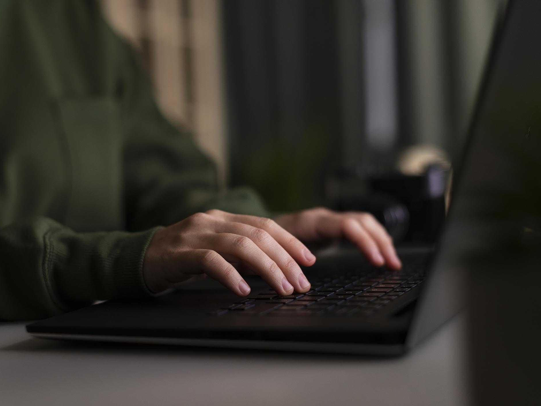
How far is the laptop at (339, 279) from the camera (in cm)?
41.1
